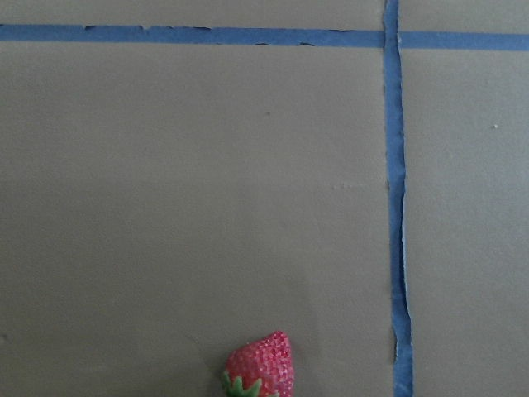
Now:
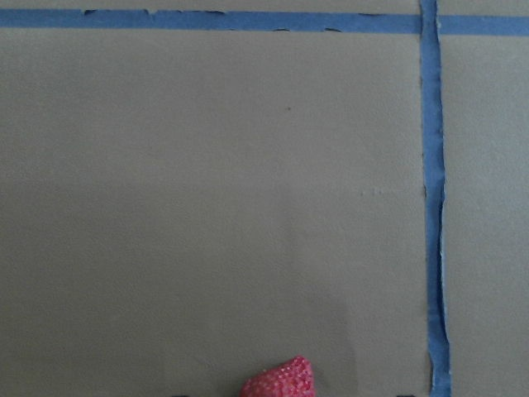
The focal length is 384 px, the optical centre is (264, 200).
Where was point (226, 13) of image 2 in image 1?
[212, 29]
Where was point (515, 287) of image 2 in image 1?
[467, 268]
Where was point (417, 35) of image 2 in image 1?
[381, 49]
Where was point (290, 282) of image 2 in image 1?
[270, 266]
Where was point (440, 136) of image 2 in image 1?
[401, 137]
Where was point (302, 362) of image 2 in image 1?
[280, 336]
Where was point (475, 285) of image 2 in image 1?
[433, 267]
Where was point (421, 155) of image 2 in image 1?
[385, 153]
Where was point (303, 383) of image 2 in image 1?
[281, 352]
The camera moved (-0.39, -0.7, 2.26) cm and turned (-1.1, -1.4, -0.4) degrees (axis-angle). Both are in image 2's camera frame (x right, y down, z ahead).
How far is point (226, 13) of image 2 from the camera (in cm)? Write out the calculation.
Same point in image 1: (212, 29)
Lens distortion: small
With the camera's turn undone = (212, 29) rotated by (1.1, 1.4, 0.4) degrees = (222, 20)
Shift in y = 20 - 13 = 7 px, too small to triangulate
Depth ~ 18.6 cm
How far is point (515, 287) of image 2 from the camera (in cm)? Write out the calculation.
Same point in image 1: (467, 268)
Lens distortion: small
With the camera's turn undone = (467, 268) rotated by (1.1, 1.4, 0.4) degrees = (478, 263)
Shift in x = 478 - 515 = -37 px
Pixels from centre = 478 - 264 = 214 px
Depth = (focal length * move right - pixels from centre * move ahead) / shift = (384 * (-0.39) - 214 * 2.26) / (-37) = (-149.76 - 483.64) / (-37) = -633.4 / (-37) = 17.1 cm
